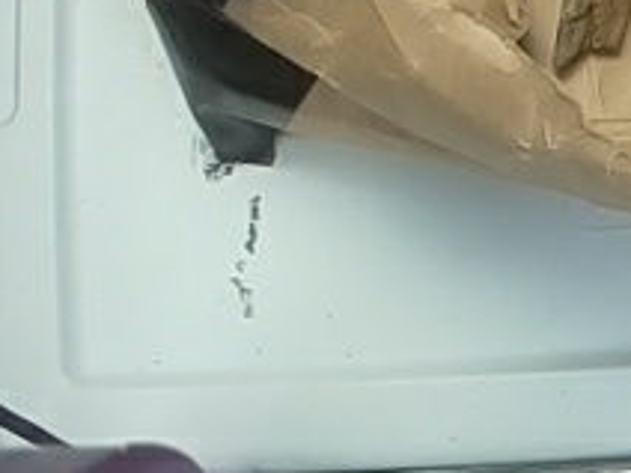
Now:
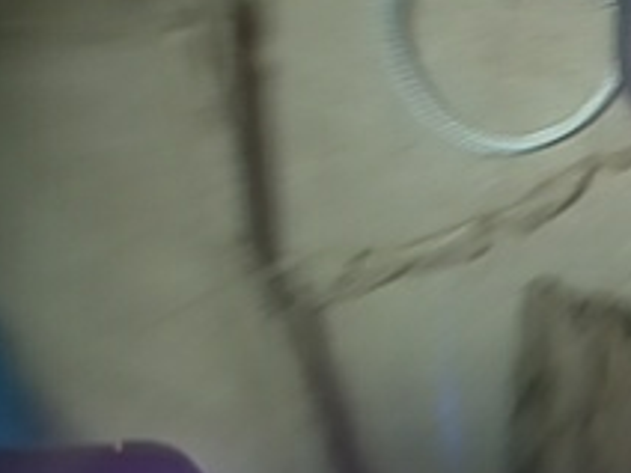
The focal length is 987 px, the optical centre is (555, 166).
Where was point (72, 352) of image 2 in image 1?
out of view
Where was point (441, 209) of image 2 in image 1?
out of view
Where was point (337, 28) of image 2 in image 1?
out of view
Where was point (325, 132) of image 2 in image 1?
out of view
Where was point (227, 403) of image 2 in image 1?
out of view
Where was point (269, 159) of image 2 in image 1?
out of view
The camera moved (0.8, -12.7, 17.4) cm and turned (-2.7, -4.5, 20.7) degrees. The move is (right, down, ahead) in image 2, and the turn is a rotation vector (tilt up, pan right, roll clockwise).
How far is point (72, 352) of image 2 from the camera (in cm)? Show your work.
Same point in image 1: out of view, so can't triangulate
Depth by eye ≈ 12.9 cm
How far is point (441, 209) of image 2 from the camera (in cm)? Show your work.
Same point in image 1: out of view, so can't triangulate
Depth by eye ≈ 12.5 cm
